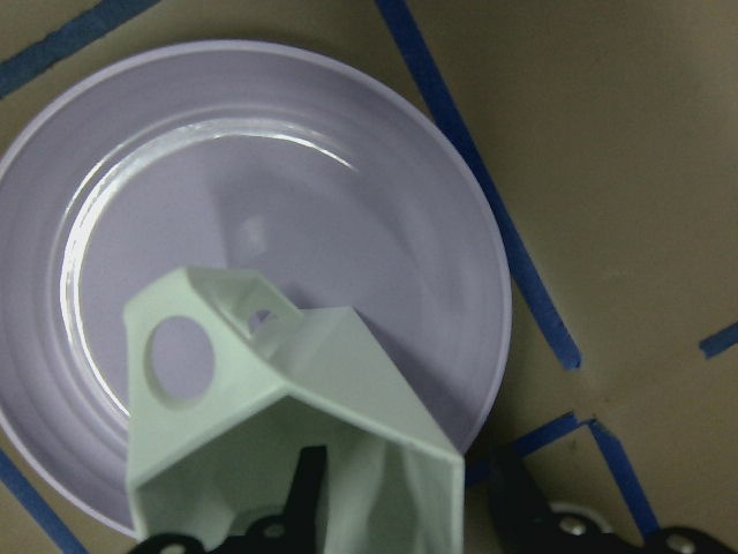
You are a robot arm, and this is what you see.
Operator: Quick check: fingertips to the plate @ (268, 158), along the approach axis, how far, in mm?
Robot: 54 mm
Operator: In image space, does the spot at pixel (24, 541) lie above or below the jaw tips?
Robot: below
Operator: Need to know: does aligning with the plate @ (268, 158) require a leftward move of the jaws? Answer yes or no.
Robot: yes
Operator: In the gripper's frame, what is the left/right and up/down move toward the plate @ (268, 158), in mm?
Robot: left by 52 mm, then up by 99 mm
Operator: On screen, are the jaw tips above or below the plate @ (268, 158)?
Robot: below
